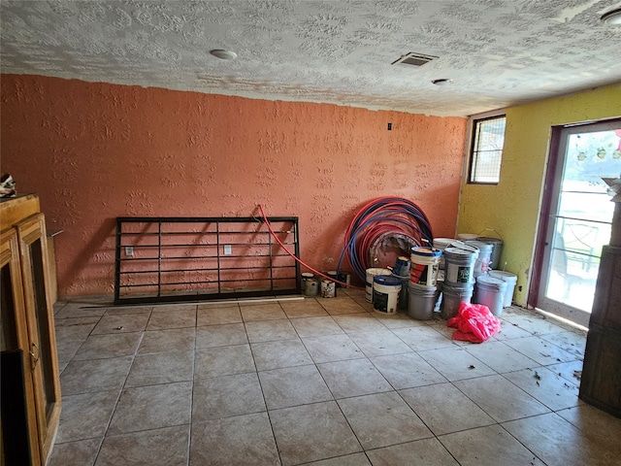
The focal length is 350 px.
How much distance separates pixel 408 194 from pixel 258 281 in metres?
2.40

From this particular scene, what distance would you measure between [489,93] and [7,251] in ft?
13.9

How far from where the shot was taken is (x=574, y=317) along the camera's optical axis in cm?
373

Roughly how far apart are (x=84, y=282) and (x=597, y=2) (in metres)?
4.90

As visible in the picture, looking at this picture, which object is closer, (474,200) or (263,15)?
(263,15)

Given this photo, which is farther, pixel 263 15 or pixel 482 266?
pixel 482 266

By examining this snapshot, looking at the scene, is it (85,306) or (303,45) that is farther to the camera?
(85,306)

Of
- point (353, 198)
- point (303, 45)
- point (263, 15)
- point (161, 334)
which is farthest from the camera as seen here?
point (353, 198)

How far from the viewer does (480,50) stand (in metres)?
2.58

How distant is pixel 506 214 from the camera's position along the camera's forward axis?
4383 mm

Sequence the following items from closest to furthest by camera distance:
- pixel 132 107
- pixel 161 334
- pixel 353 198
pixel 161 334, pixel 132 107, pixel 353 198

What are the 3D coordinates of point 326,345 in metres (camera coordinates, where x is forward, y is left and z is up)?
(3.14, -0.14, -1.00)

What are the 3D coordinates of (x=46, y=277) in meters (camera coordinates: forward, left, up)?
(1.88, 1.41, -0.24)

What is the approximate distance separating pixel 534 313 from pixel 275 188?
3.37 metres

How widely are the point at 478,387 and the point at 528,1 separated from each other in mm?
2449

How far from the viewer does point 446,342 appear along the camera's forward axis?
3289mm

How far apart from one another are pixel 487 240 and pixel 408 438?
3.14 metres

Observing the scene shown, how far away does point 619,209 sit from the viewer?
2.29m

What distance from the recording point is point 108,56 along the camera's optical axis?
292 cm

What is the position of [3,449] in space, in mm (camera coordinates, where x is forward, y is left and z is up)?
(1156, 1006, -710)

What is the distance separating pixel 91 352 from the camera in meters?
2.86

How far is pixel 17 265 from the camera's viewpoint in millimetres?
1465

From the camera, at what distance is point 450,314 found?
3.78 metres
